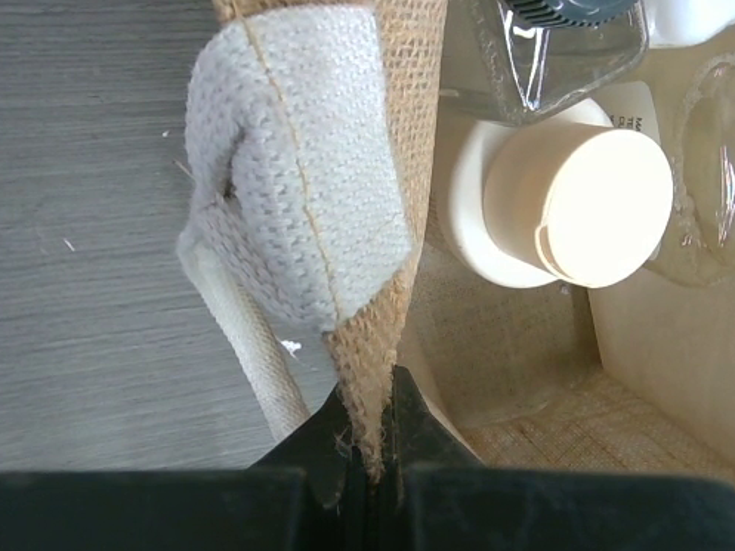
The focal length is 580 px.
Prompt: Looking at this photo, what's the depth of pixel (247, 191)? Tell me briefly.
Response: Close to 8 centimeters.

Prompt: 20 centimeters: is pixel (90, 98) farther than that from the camera?
Response: Yes.

Prompt: Pixel (76, 469) — depth? Tell me briefly.
Response: It's 31 centimeters away.

Prompt: What's the distance from my viewpoint to pixel (355, 229)? Tell me briefly.
Response: About 8 centimeters from the camera.

